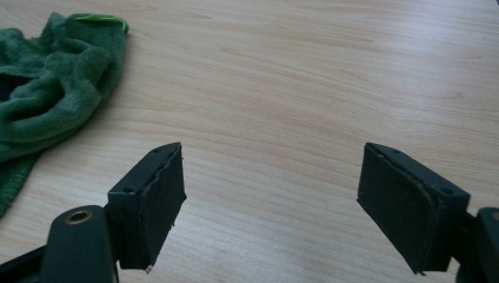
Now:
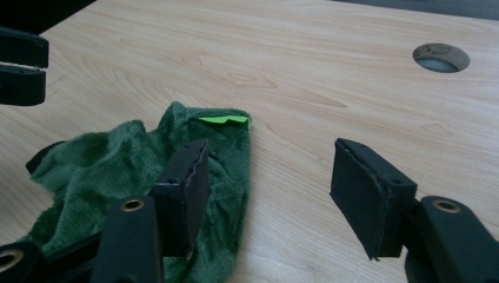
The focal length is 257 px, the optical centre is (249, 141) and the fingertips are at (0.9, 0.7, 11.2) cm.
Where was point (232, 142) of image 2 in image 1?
[105, 32]
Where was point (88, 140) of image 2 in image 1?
out of view
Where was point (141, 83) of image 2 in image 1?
[25, 12]
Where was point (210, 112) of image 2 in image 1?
[86, 14]
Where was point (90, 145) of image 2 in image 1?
out of view
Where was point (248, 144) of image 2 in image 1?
[121, 36]
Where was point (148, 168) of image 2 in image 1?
[26, 59]
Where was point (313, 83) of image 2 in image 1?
[188, 5]
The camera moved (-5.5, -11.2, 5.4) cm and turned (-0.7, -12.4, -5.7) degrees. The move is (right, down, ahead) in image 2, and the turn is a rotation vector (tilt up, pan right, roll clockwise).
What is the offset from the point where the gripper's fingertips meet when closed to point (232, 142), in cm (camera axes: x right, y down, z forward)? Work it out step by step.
Match in image 1: (105, 32)
Lens distortion: small
With the camera's turn undone = (105, 32) rotated by (0.7, 12.4, 5.7) degrees = (181, 28)
Shift in y = 28 − 142 = -114 px
Pixels from centre = 28 − 141 = -113 px
Depth = (focal length × move down − pixels from centre × move ahead) / shift = (257 × (-11.2) − (-113) × 5.4) / (-114) = (-2878.4 − (-610.2)) / (-114) = -2268.2 / (-114) = 19.9 cm
Right of the camera = (x − centre x) × depth / focal length = (232 − 249) × 19.9 / 257 = -1.3 cm
Down from the camera = (y − centre y) × depth / focal length = (142 − 141) × 19.9 / 257 = 0.1 cm
Offset = (right, down, depth) − fingertips = (-1.3, 0.1, 19.9) − (0.9, 0.7, 11.2) = (-2.2, -0.6, 8.7) cm
Would the fingertips close on that exact spot? no
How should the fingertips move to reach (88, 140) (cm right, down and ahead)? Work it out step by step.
Match in image 1: out of view, so can't triangulate
Estimated depth ≈ 20.9 cm
Right of the camera = (x − centre x) × depth / focal length = (88 − 249) × 20.9 / 257 = -13.1 cm
Down from the camera = (y − centre y) × depth / focal length = (140 − 141) × 20.9 / 257 = -0.1 cm
Offset = (right, down, depth) − fingertips = (-13.1, -0.1, 20.9) − (0.9, 0.7, 11.2) = (-14.0, -0.8, 9.7) cm
Would the fingertips close on that exact spot? no
